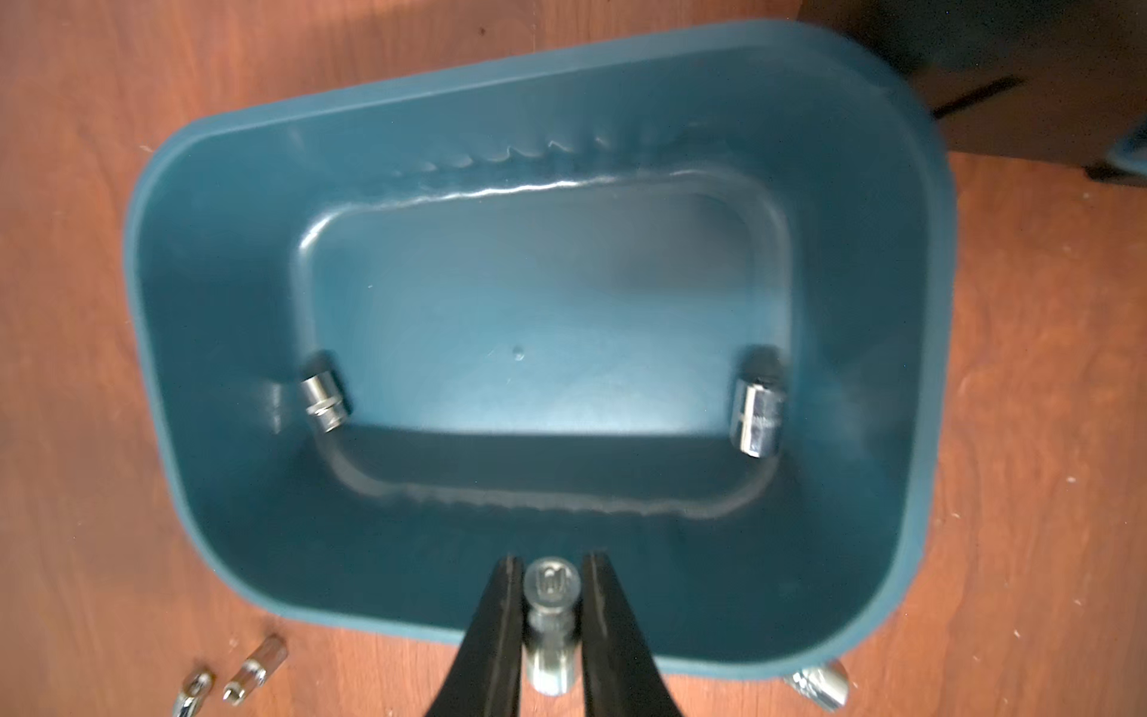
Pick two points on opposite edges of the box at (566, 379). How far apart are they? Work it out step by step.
True span ≈ 25.0 cm
Endpoints: (159, 444), (950, 319)
Apparent span = √((950 - 159)² + (444 - 319)²) = 801 px
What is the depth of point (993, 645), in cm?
16.8
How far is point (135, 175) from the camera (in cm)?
20.3
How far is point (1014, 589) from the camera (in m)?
0.163
